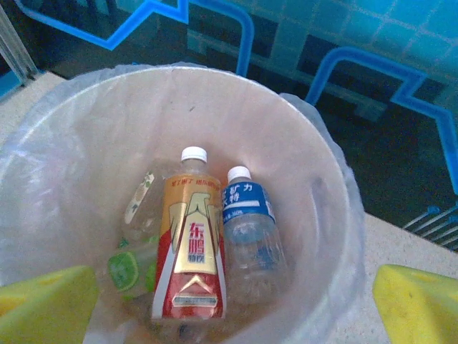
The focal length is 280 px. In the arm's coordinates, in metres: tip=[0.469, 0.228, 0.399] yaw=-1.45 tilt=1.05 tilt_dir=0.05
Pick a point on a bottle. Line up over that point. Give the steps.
Bottle: pixel (256, 274)
Going straight down, the gripper lands at: (209, 328)
Offset right in the picture ≈ 0.041 m
Offset up in the picture ≈ 0.043 m
Picture right, in the arm's axes = (cos(yaw), sin(yaw)) = (cos(-1.45), sin(-1.45)) = (0.121, -0.993)
Picture up, in the arm's axes = (-sin(yaw), cos(yaw)) = (0.993, 0.121)
Move = offset right × picture right + offset up × picture up = 0.041 × (0.121, -0.993) + 0.043 × (0.993, 0.121) = (0.048, -0.036) m
Goal = tip + move = (0.469, 0.228) + (0.048, -0.036) = (0.517, 0.192) m
Length of the move = √(0.048² + (-0.036)²) = 0.060 m
Lined up already (within 0.02 m)? 0.060 ≥ 0.02, so no
